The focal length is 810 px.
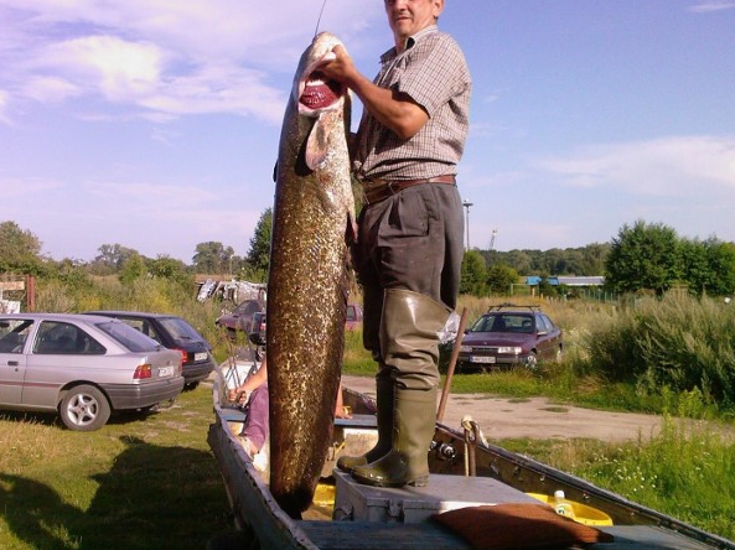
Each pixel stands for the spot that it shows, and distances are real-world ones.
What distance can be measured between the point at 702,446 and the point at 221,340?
17.6 m

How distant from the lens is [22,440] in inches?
414

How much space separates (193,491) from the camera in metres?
8.68

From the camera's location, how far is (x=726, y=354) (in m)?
15.3

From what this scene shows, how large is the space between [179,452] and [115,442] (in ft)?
3.90

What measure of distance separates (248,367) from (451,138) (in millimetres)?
7107

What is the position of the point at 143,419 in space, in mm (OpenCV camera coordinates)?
(-3803, 2447, 13663)

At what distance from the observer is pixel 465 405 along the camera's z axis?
1666 cm

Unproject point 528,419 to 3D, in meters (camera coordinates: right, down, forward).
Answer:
(2.94, 2.63, 14.75)

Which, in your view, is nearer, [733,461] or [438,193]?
[438,193]

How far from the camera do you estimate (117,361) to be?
12.6m

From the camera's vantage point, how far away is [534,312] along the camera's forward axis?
74.4 feet

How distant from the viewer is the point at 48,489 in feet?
27.8

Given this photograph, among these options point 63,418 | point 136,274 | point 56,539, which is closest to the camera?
point 56,539

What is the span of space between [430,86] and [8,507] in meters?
6.53

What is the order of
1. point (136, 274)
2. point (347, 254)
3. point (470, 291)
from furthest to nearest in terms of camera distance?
point (470, 291)
point (136, 274)
point (347, 254)

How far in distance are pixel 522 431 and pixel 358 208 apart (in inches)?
400

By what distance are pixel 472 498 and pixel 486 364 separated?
18.0 metres

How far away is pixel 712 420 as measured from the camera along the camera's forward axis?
13.4m

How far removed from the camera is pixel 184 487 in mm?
8818

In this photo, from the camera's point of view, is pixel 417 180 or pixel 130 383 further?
pixel 130 383

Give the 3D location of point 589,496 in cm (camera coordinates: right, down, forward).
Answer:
(107, 107, 392)

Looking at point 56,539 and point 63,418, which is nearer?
point 56,539
